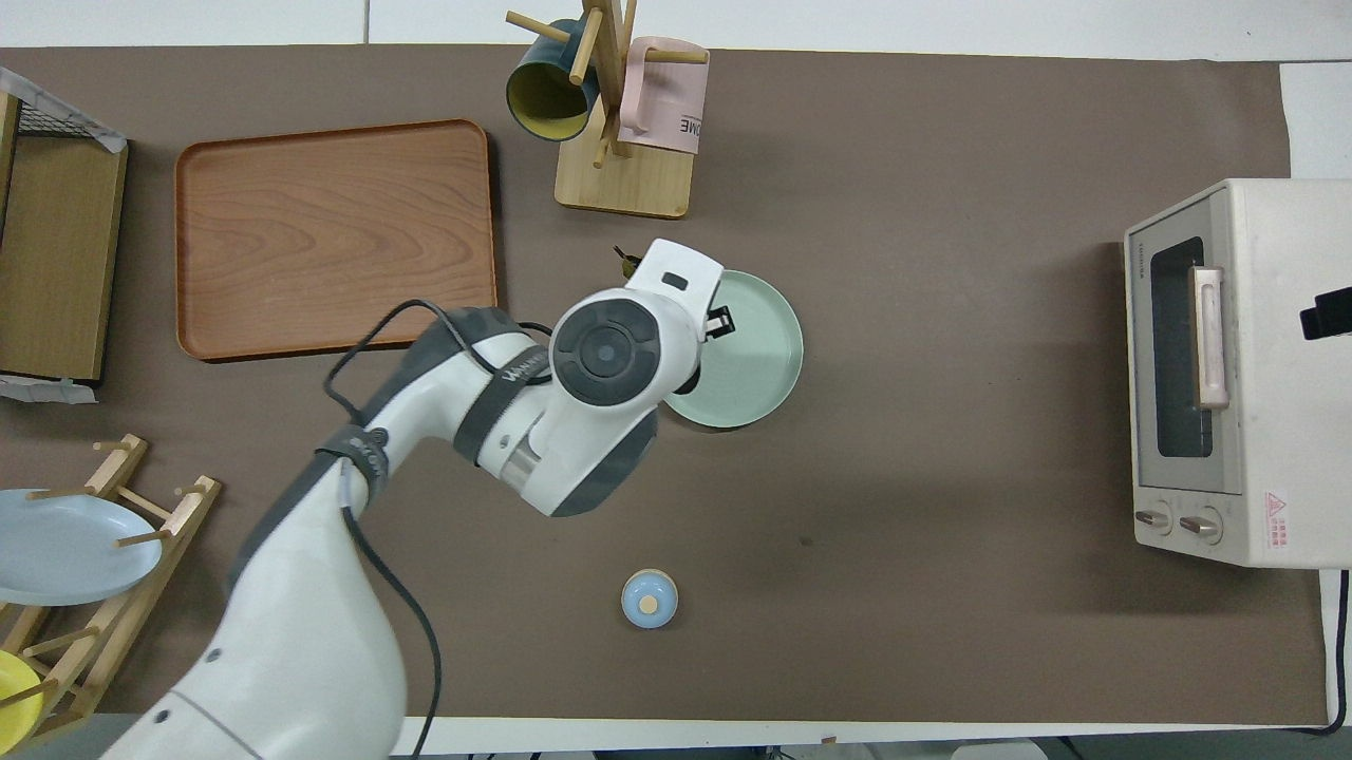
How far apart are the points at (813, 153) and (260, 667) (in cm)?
76.8
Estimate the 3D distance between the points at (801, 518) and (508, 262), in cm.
46.0
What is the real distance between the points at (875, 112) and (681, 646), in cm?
67.7
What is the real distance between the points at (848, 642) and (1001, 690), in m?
0.179
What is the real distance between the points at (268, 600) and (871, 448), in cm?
64.9
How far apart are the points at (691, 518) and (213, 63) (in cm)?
80.3
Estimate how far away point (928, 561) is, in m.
0.839
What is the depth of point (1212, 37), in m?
0.896
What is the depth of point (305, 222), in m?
0.862
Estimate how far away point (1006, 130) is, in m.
0.881
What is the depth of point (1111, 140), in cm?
88.2
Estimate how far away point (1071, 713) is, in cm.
81.8
